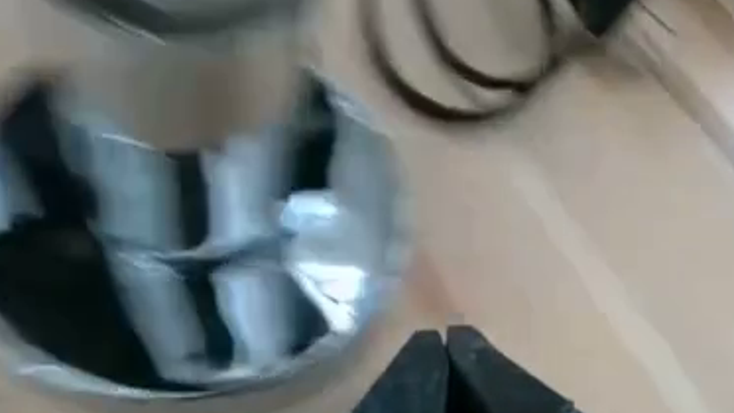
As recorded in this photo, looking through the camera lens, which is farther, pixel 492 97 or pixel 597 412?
pixel 492 97

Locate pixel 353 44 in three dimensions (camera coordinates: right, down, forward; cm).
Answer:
(-0.4, -5.1, 20.8)

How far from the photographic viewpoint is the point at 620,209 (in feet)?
0.61

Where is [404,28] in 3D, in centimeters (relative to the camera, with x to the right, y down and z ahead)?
(1.3, -5.9, 21.7)

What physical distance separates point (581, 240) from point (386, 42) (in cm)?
9.0

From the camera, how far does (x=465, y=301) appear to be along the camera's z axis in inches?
6.22

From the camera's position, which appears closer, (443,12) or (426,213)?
(426,213)

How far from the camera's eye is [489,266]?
0.17m

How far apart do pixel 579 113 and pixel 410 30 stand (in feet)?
0.20

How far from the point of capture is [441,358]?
9.0cm

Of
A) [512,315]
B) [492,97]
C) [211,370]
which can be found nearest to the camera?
[211,370]

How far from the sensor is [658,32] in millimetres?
239

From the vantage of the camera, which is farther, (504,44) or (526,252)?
(504,44)

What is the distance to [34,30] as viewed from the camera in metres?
0.19

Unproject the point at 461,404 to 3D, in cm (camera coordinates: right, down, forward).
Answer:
(1.3, 2.6, 8.3)

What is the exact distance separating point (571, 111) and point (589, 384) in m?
0.09

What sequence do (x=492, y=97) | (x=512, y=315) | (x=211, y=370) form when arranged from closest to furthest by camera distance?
1. (x=211, y=370)
2. (x=512, y=315)
3. (x=492, y=97)

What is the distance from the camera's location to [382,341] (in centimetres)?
14.8

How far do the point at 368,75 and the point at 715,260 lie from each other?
0.380 ft

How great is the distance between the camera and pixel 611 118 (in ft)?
0.68

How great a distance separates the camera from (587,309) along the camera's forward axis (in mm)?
162

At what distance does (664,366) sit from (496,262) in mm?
49

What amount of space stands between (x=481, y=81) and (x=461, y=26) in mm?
27
